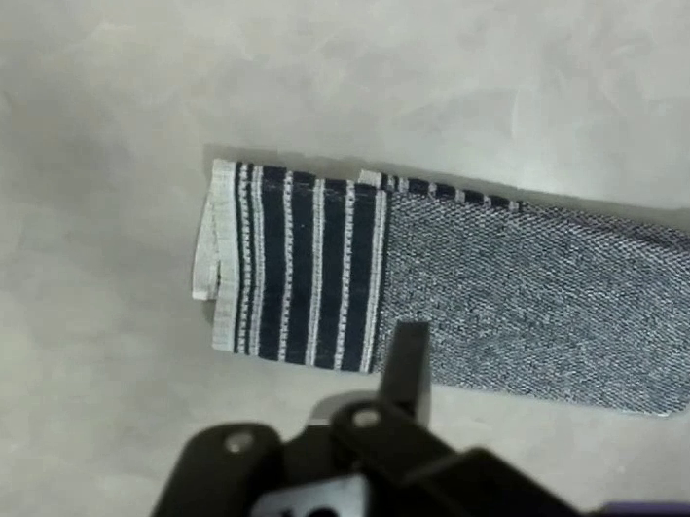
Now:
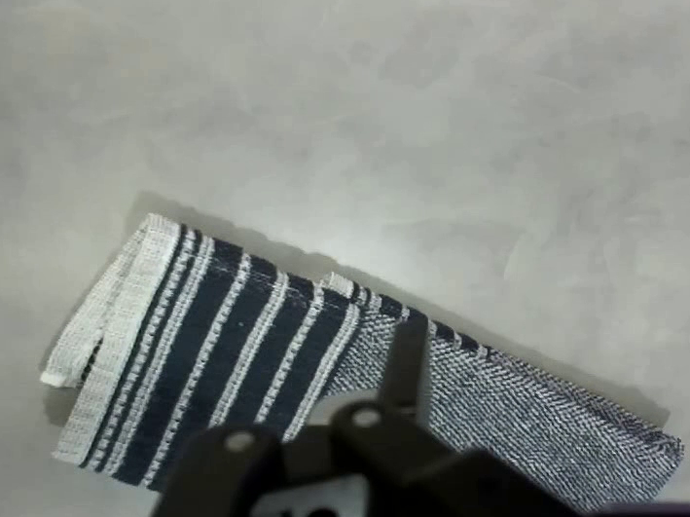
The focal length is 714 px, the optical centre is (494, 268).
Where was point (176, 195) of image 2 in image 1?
[228, 141]
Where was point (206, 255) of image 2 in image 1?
[259, 179]
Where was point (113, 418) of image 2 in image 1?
[243, 314]
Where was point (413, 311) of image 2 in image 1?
[439, 185]
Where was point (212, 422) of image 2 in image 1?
[311, 306]
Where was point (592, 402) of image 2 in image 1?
[639, 230]
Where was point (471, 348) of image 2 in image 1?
[501, 204]
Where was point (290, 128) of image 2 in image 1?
[288, 64]
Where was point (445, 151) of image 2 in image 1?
[416, 43]
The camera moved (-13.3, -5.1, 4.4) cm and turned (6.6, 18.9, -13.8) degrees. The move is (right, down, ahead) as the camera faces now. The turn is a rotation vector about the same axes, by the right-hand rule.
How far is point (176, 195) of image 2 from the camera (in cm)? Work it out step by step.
In image 1: (228, 141)
Lens distortion: small
Without the rotation = (228, 141) rotated by (-6.6, -18.9, 13.8) degrees = (-40, 106)
Parallax in x = -40 − 176 = -216 px
Pixels from centre = -40 − 494 = -534 px
Depth = (focal length × move right − pixels from centre × move ahead) / parallax = (714 × (-13.3) − (-534) × 4.4) / (-216) = (-9496.2 − (-2349.6)) / (-216) = -7146.6 / (-216) = 33.1 cm
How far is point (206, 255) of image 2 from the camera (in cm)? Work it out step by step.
In image 1: (259, 179)
Lens distortion: small
Without the rotation = (259, 179) rotated by (-6.6, -18.9, 13.8) degrees = (-13, 159)
Parallax in x = -13 − 206 = -219 px
Pixels from centre = -13 − 494 = -507 px
Depth = (focal length × move right − pixels from centre × move ahead) / parallax = (714 × (-13.3) − (-507) × 4.4) / (-219) = (-9496.2 − (-2230.8)) / (-219) = -7265.4 / (-219) = 33.2 cm
